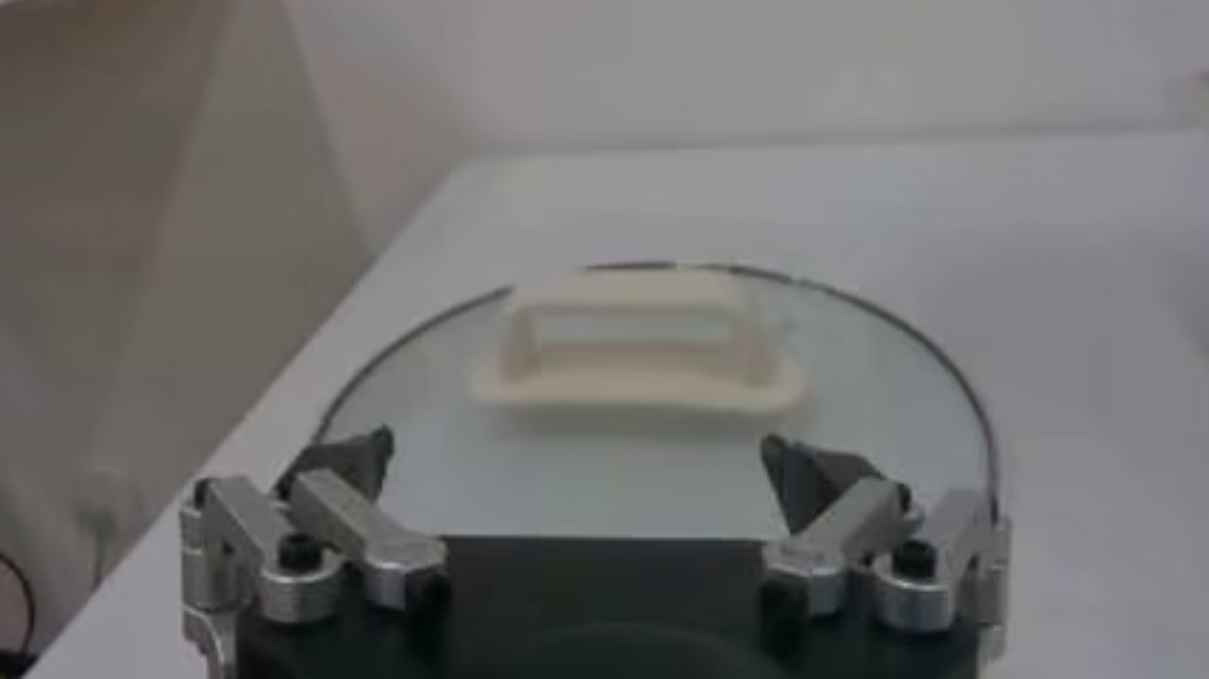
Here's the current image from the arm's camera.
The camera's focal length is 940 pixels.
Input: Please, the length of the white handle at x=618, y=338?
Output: 0.110 meters
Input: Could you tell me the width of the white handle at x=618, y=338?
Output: 0.052 meters
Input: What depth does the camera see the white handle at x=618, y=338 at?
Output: 0.381 meters
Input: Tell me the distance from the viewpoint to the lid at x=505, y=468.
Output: 0.378 meters
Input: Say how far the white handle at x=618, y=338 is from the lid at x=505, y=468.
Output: 0.070 meters
